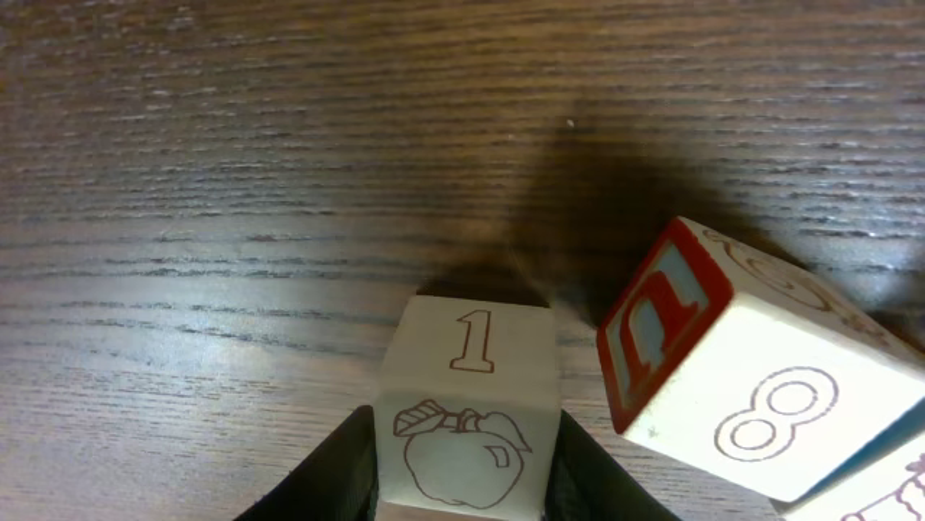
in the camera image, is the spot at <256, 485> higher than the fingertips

no

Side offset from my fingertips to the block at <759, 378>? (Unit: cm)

right 4.2

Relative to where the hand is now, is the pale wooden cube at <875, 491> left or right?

right

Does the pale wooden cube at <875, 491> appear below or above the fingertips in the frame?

below

